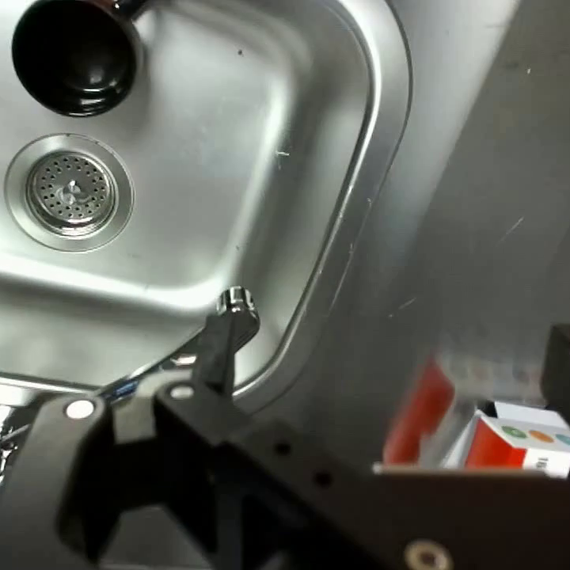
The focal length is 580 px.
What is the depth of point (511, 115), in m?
0.477
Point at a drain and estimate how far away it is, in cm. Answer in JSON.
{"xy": [66, 179], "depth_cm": 56.4}
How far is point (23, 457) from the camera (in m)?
0.094
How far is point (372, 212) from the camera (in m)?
0.484
